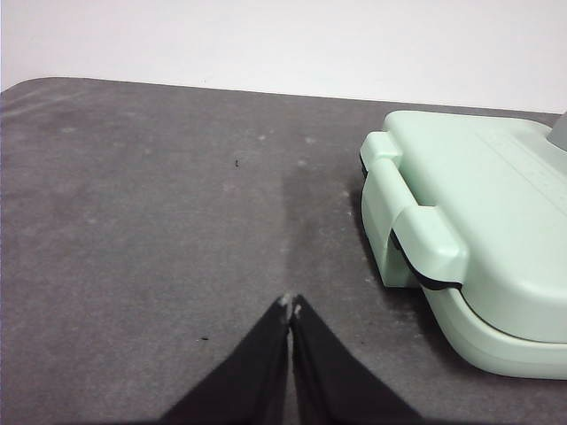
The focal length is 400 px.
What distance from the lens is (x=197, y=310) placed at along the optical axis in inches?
10.50

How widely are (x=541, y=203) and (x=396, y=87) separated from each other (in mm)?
498

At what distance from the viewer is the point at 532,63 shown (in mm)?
691

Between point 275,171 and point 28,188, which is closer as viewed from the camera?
point 28,188

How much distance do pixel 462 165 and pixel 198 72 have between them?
19.64 inches

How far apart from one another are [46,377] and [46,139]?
32.6 cm

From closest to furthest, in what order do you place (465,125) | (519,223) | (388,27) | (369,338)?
(519,223), (369,338), (465,125), (388,27)

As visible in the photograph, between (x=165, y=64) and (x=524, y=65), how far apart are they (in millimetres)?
603

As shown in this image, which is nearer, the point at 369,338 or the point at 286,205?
the point at 369,338

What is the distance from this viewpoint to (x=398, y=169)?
1.062 feet

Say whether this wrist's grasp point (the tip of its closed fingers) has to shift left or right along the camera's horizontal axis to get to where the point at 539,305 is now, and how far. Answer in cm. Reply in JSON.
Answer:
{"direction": "right", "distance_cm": 11.5}

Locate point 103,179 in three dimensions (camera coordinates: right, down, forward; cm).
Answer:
(-18.2, -3.3, 39.4)

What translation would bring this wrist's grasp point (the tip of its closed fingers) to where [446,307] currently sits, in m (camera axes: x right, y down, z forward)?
(0.089, 0.025, 0.110)

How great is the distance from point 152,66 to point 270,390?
663 mm

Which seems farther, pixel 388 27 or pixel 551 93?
pixel 551 93

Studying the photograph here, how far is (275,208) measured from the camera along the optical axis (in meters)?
0.381

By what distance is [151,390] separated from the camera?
0.218 m

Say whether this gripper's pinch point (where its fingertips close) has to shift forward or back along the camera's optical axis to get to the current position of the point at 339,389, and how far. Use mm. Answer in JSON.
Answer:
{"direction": "back", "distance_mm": 50}

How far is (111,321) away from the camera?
0.828ft

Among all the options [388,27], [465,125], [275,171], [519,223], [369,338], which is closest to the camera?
[519,223]

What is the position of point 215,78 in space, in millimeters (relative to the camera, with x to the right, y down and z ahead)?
(-123, -223, 667)

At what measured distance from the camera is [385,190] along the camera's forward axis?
0.292 meters

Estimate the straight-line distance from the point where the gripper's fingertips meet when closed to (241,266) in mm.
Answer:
189

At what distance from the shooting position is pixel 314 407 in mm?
79

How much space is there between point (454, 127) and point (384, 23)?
0.363 meters

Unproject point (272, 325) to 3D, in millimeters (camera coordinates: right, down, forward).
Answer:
(-4, 27, 98)

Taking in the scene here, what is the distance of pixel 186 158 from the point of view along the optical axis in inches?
17.66
